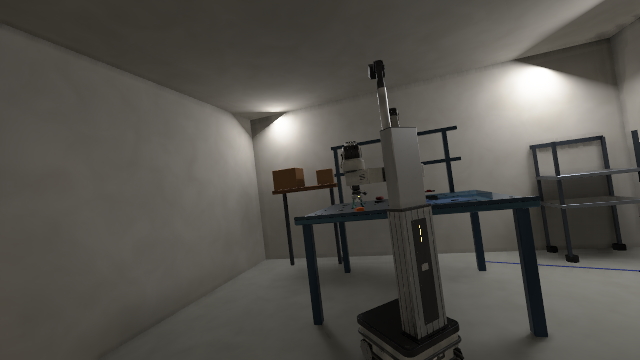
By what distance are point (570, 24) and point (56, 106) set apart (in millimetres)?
4500

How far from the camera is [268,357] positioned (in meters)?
1.64

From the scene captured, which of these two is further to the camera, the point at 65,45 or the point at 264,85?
the point at 264,85

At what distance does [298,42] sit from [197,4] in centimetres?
82.9

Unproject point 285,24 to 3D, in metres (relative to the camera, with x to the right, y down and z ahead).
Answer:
(-0.267, -1.204, 1.943)

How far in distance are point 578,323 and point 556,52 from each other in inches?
118.34

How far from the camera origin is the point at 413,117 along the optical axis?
3.45 metres

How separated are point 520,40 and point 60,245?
175.10 inches

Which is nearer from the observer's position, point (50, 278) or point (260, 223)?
point (50, 278)

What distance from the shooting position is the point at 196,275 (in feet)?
9.17

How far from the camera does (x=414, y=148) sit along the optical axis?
4.442 feet

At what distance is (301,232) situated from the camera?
3.97 m

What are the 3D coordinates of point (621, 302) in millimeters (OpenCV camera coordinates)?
(2134, 867, 1776)

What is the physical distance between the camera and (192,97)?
3.06 meters

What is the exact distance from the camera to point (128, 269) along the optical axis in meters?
2.13

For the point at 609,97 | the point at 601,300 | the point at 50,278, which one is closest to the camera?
the point at 50,278

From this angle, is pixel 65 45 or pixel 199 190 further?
pixel 199 190

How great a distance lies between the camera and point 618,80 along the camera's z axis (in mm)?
2781

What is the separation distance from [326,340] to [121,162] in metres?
2.23

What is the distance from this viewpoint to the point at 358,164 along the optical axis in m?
1.40

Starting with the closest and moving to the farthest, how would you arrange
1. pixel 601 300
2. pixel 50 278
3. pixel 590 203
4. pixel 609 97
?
pixel 50 278 < pixel 601 300 < pixel 590 203 < pixel 609 97

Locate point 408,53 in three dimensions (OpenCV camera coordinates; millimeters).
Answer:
(927, -1325, 2628)

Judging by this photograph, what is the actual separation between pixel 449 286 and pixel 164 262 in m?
2.74
